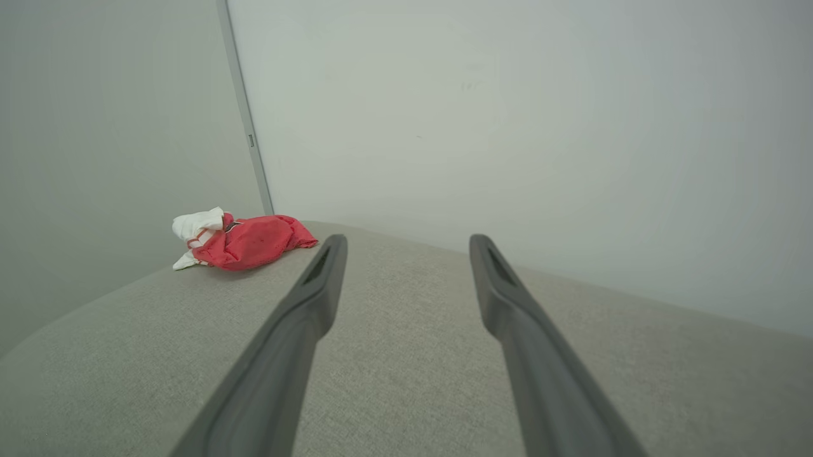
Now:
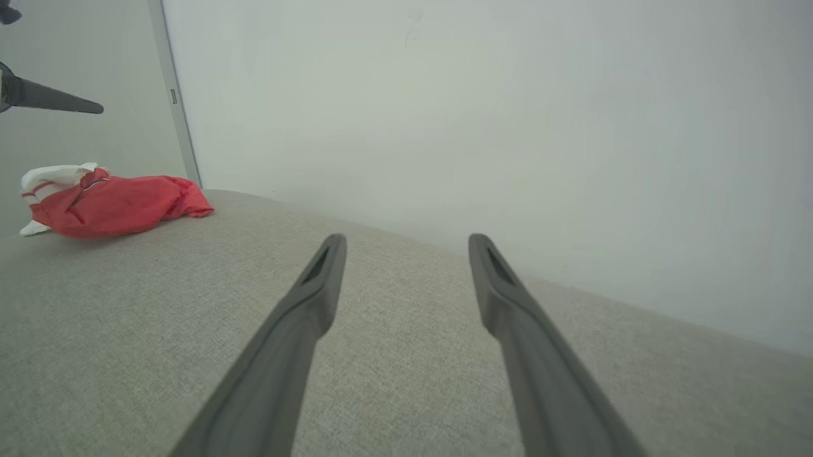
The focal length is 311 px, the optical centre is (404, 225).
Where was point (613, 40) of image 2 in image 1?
[646, 83]
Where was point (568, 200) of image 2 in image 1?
[615, 217]
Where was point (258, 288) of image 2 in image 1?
[384, 302]
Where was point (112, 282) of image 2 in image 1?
[274, 303]
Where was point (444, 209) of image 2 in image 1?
[501, 228]
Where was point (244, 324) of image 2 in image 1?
[385, 328]
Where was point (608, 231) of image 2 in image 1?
[654, 241]
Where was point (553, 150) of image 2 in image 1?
[599, 174]
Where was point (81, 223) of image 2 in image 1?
[236, 259]
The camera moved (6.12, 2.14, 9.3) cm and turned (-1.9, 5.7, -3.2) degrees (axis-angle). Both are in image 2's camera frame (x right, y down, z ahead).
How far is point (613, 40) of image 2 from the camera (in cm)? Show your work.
In image 1: (646, 83)
Lens distortion: too large to triangulate
Depth by eye ≈ 34.8 cm
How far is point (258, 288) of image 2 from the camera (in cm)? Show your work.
In image 1: (384, 302)
Lens distortion: small
Corrected for the turn = (384, 302) rotated by (1.9, -5.7, 3.2) degrees = (349, 290)
Parallax in x = 349 - 258 = 91 px
Pixels from centre = 349 - 404 = -55 px
Depth = (focal length × move right - pixels from centre × move ahead) / parallax = (311 × 6.12 - (-55) × 9.3) / 91 = (1903.32 - (-511.5)) / 91 = 2414.82 / 91 = 26.5 cm
